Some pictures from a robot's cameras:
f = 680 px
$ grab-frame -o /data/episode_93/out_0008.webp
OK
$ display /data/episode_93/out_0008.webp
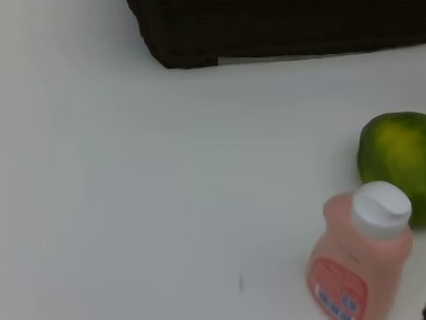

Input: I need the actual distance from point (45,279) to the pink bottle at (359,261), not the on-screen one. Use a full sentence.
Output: Going straight from point (45,279) to the pink bottle at (359,261) covers 196 mm.
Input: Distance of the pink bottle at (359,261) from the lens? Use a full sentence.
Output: The camera sees the pink bottle at (359,261) at a depth of 356 mm.
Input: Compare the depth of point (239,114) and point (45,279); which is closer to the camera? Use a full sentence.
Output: Out of point (239,114) and point (45,279), closest to the camera is point (45,279).
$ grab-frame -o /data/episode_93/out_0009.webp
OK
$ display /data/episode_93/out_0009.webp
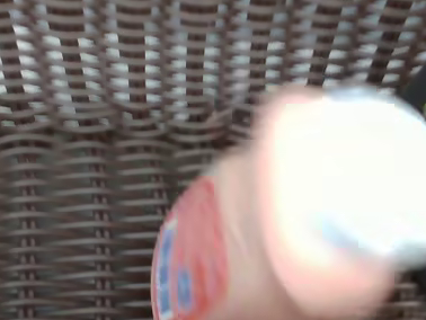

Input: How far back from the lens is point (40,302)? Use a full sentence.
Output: From where the picture was taken, point (40,302) is about 230 mm away.
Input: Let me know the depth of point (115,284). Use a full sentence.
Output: Relative to the camera, point (115,284) sits at a depth of 240 mm.
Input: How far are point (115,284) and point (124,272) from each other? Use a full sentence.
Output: The estimated distance from point (124,272) to point (115,284) is 6 mm.
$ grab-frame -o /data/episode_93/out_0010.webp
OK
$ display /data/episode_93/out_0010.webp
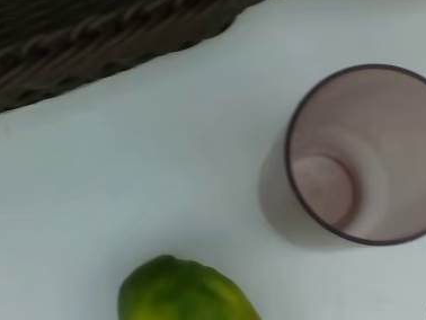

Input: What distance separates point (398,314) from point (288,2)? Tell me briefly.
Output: Straight-line distance, point (398,314) to point (288,2): 167 mm.
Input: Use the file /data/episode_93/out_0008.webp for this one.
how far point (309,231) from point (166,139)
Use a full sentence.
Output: The distance from point (309,231) to point (166,139) is 127 mm.
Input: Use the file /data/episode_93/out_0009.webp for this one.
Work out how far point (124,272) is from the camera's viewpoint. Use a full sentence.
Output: Measured from the camera, point (124,272) is 243 mm away.
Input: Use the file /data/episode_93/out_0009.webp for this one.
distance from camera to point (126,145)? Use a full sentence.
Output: The distance between the lens and point (126,145) is 263 mm.
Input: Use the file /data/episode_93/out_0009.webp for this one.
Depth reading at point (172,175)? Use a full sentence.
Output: Relative to the camera, point (172,175) sits at a depth of 264 mm.
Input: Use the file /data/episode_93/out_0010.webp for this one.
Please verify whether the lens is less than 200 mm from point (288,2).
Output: no
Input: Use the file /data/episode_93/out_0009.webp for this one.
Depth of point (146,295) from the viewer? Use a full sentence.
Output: Relative to the camera, point (146,295) sits at a depth of 241 mm.
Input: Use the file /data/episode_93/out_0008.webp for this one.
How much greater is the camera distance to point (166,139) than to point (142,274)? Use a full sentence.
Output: The range offset of point (166,139) beyond point (142,274) is 72 mm.
